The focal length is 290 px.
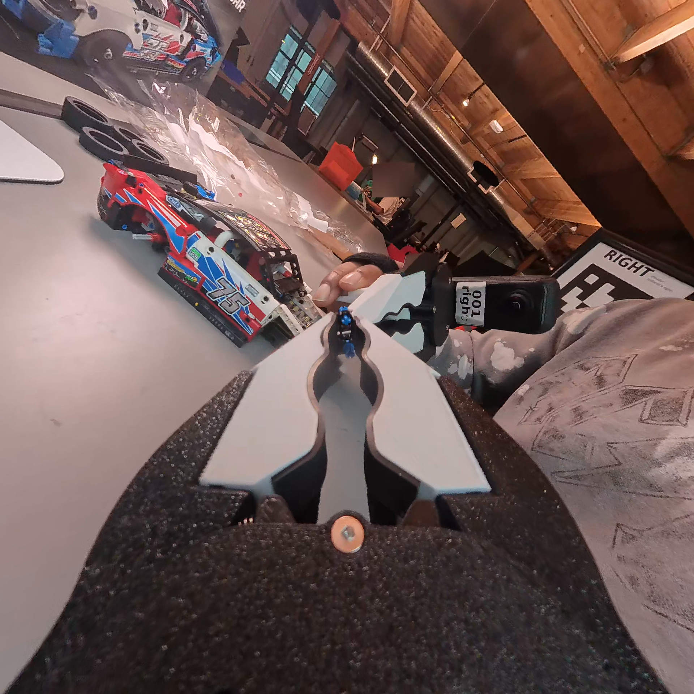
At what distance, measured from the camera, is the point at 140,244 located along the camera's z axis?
0.269m

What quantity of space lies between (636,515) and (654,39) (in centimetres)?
414.3

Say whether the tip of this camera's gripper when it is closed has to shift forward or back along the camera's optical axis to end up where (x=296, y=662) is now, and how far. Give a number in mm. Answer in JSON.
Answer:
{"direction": "back", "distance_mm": 114}

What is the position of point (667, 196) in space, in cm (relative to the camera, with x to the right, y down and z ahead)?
(363.2, -171.3, 330.4)

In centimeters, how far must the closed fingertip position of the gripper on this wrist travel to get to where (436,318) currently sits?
12.3

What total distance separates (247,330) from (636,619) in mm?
328

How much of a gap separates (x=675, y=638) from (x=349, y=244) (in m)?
0.637

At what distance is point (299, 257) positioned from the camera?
541mm

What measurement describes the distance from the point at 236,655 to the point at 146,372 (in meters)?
0.188

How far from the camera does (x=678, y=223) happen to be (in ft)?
11.309

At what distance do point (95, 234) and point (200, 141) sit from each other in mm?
353

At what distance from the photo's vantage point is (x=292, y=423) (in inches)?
3.07

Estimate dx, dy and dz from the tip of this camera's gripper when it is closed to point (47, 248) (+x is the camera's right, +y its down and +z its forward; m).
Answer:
(-0.207, -0.054, 0.049)

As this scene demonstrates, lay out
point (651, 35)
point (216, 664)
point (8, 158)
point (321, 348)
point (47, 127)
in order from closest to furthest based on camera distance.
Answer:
point (216, 664), point (321, 348), point (8, 158), point (47, 127), point (651, 35)

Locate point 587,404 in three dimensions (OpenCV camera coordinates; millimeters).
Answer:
(229, 55, 277)

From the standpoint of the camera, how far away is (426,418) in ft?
0.262

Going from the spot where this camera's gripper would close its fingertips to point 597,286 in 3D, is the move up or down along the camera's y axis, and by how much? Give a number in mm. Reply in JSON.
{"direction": "up", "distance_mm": 118}

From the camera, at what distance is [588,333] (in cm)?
33.5

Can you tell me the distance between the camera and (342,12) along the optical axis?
4.994m

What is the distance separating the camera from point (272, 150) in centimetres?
107.5

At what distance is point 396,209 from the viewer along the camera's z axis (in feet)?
12.374

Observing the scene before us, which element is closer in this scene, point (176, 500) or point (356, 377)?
point (176, 500)

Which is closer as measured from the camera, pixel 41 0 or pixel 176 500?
pixel 176 500

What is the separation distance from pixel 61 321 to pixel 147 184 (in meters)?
0.152

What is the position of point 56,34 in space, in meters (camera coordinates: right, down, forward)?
(-0.362, -0.390, 0.363)

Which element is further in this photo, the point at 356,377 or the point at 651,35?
the point at 651,35

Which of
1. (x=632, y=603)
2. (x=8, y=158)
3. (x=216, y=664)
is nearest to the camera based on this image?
(x=216, y=664)
